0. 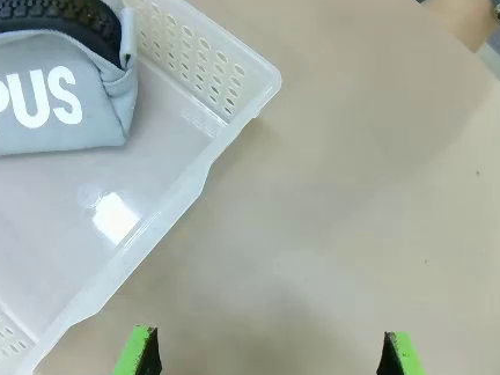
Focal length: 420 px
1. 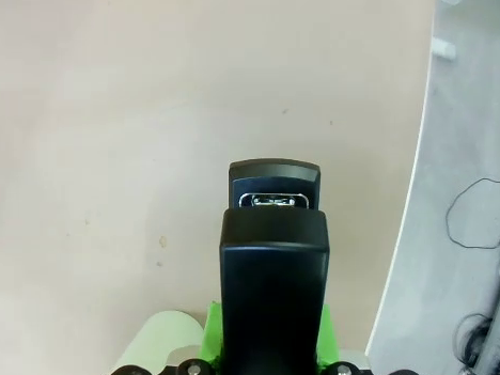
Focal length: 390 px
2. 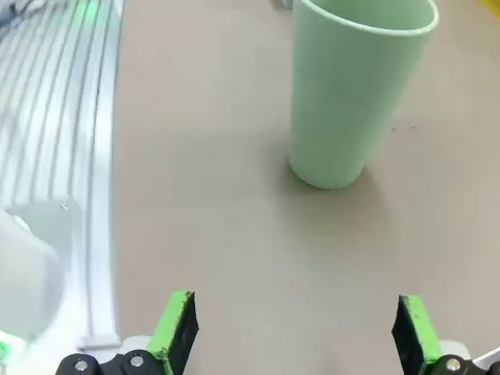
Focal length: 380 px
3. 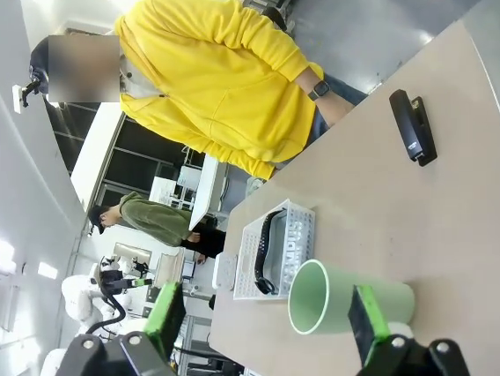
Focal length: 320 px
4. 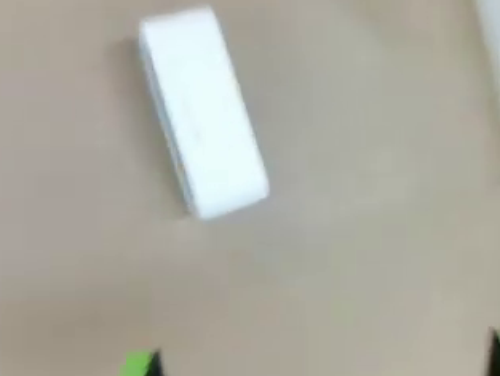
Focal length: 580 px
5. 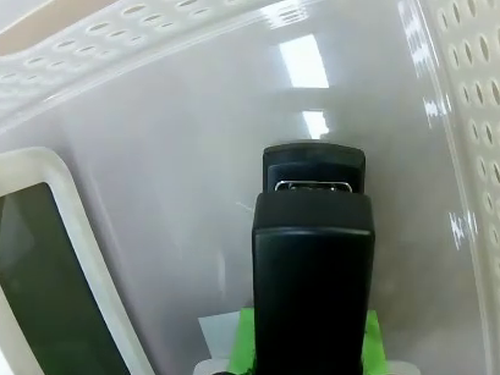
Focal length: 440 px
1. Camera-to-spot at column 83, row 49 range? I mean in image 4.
Around 419 millimeters
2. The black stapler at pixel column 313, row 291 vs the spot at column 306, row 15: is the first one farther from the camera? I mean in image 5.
No
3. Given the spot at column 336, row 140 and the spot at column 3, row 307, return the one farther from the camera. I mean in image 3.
The spot at column 3, row 307
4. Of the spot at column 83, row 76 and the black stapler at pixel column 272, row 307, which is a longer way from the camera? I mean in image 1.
The spot at column 83, row 76
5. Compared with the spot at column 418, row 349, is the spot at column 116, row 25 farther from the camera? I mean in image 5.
No
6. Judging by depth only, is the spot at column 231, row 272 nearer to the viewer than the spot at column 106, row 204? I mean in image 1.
Yes
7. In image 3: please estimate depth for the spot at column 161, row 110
Around 871 millimeters
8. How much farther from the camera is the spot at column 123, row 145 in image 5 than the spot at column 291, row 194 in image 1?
41 millimeters
